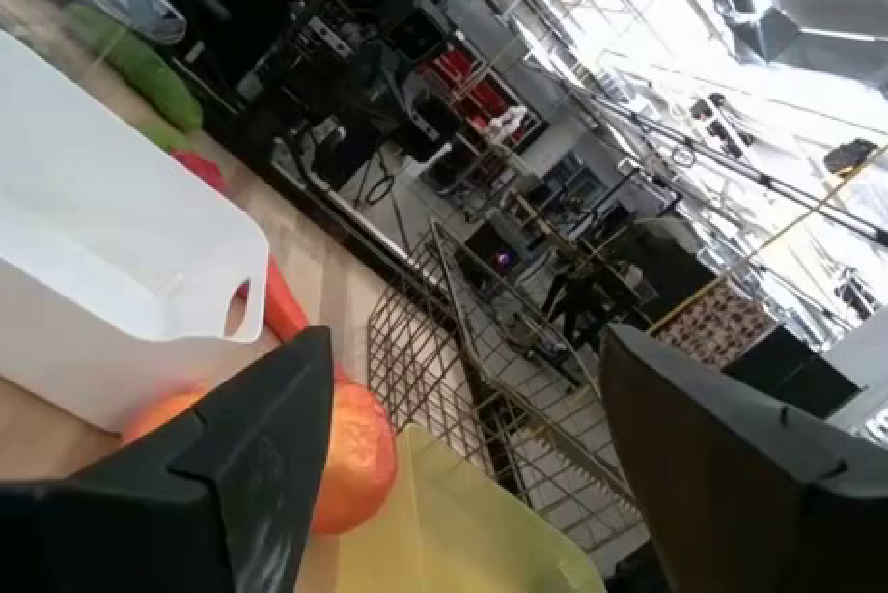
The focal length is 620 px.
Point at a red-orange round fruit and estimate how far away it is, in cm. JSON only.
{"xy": [360, 466], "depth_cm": 32.0}
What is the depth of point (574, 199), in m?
4.331
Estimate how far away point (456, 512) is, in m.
0.436
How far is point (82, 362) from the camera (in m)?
0.273
